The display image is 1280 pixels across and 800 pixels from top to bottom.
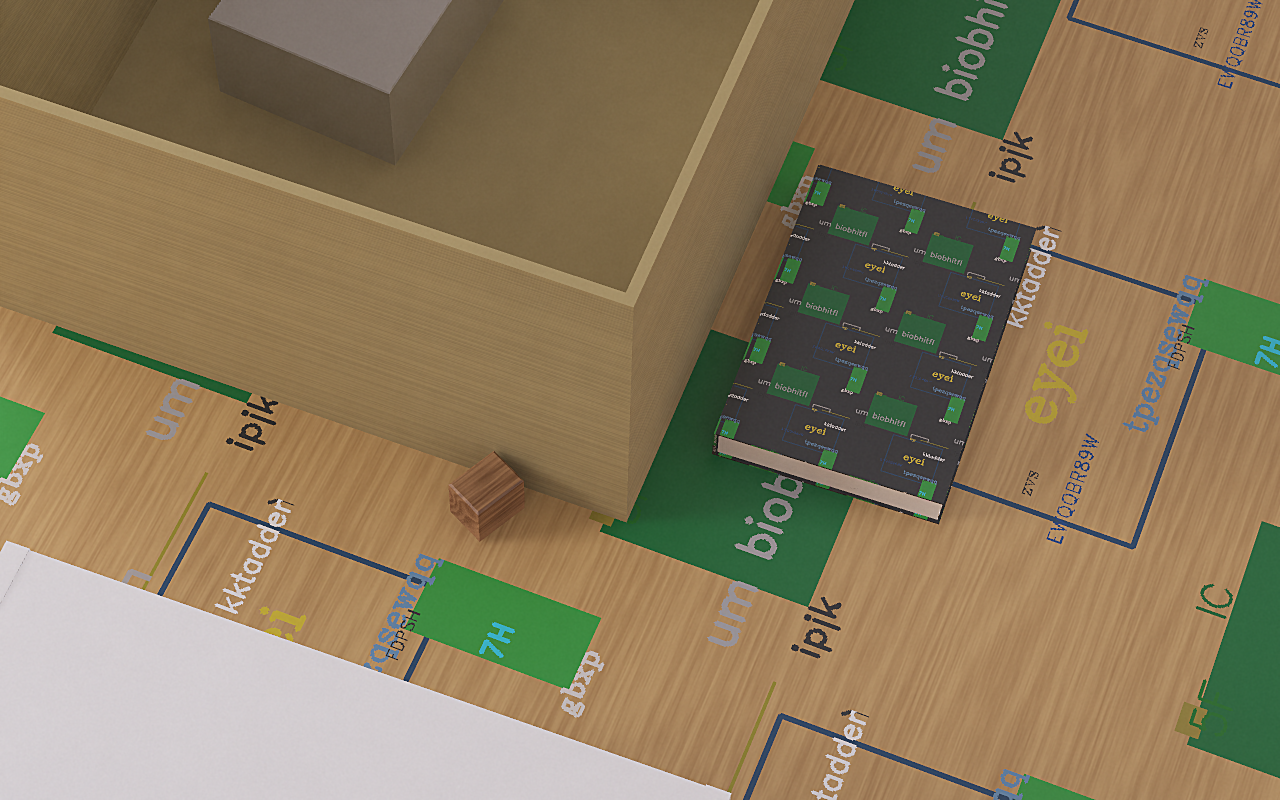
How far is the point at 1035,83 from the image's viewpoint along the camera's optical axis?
1.822 meters

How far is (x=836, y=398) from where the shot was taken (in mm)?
1679

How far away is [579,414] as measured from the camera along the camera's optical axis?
1.583 metres

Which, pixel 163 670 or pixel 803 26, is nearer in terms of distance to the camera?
pixel 163 670

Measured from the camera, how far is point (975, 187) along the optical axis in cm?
178.3

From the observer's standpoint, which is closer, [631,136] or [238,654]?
[238,654]

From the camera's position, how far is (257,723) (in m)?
1.315

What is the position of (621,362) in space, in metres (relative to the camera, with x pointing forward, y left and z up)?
(1.522, 0.009, 0.019)

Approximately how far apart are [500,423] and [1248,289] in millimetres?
452

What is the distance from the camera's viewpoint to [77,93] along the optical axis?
176.4 centimetres

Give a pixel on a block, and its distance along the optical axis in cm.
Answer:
(486, 496), 163.3 cm

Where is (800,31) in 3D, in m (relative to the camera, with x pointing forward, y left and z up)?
(1.691, -0.090, 0.206)

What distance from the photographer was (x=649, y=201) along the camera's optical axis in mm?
1769

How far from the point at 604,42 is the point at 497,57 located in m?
0.065

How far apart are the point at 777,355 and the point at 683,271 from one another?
0.134 meters

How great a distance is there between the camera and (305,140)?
1.787 m

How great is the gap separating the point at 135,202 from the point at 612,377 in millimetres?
266
